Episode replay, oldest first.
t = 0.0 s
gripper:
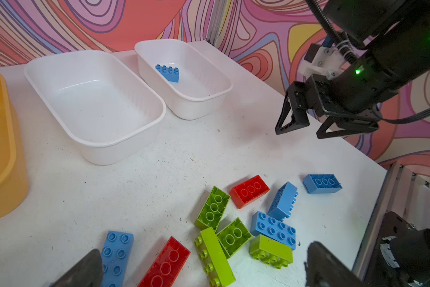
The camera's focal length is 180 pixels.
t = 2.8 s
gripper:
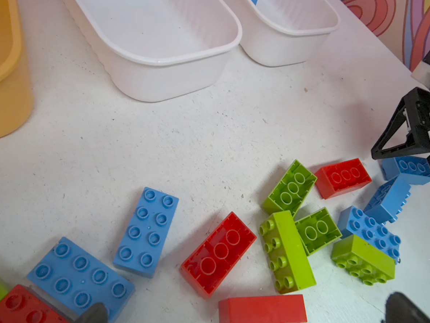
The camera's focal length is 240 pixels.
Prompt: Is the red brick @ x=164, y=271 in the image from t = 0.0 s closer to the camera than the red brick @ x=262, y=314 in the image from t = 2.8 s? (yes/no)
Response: no

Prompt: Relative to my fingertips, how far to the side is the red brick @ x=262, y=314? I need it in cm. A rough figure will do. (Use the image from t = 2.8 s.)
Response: 3 centimeters right

